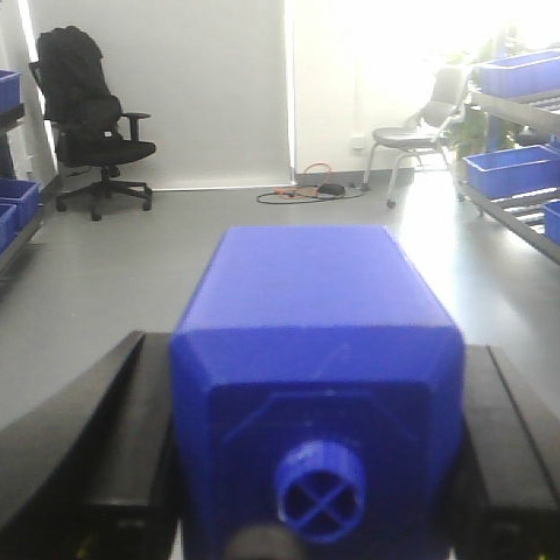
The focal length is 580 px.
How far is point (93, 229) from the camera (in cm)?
365.3
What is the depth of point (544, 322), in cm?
229.6
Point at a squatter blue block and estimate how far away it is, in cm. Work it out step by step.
Pixel: (317, 355)
Opposite edges: (174, 393), (460, 393)
Size in the image = 460 - 174 = 286 px
True size: about 3.9 cm
Distance = focal length * true size / size in the image = 580 * 3.9 / 286 = 7.9 cm
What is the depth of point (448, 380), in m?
0.08
